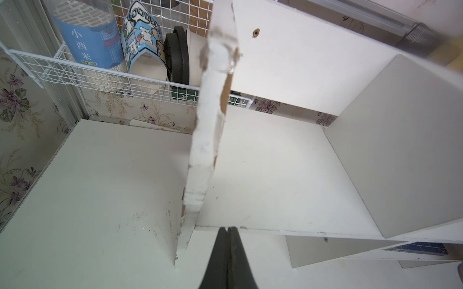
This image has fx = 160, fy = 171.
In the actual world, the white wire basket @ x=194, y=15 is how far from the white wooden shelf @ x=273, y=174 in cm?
23.6 centimetres
